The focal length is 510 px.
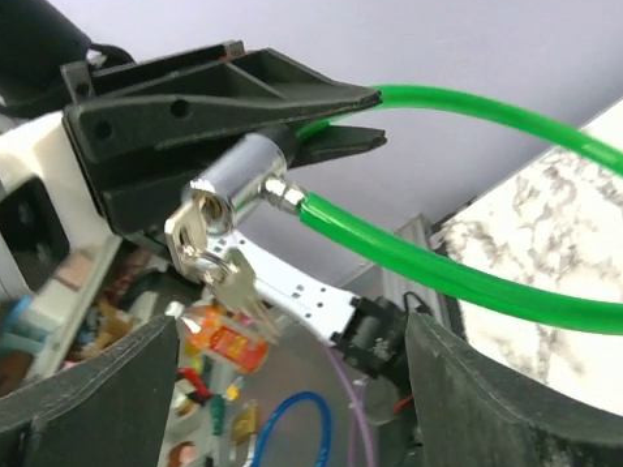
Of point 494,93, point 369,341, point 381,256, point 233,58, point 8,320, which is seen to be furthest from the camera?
point 8,320

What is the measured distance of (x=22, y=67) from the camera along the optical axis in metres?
0.26

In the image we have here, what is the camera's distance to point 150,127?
8.43 inches

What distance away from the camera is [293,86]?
0.24m

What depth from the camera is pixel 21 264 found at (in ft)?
0.66

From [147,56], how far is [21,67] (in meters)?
0.49

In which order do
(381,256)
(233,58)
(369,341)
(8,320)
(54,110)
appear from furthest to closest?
1. (8,320)
2. (369,341)
3. (54,110)
4. (233,58)
5. (381,256)

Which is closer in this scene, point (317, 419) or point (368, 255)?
point (368, 255)

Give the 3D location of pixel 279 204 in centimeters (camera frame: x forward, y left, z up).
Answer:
(18.3, 1.1, 1.0)

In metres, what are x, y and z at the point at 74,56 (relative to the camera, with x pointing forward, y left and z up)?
(0.274, 0.125, 0.093)

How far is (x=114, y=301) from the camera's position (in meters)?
2.54

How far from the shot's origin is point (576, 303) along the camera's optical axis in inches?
6.48

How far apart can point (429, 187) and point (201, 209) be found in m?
0.71

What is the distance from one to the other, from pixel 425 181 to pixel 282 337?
15.83 inches

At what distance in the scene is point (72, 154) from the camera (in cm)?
23.1

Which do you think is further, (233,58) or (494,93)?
(494,93)

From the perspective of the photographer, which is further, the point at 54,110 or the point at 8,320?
the point at 8,320

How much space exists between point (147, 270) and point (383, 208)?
209.5 centimetres

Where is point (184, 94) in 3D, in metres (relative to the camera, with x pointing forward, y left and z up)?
(0.235, 0.058, 0.063)

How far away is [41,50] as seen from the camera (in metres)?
0.26

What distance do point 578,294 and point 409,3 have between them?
1.332ft

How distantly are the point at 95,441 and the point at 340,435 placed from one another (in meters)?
0.68

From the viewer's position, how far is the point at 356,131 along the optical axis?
8.67 inches
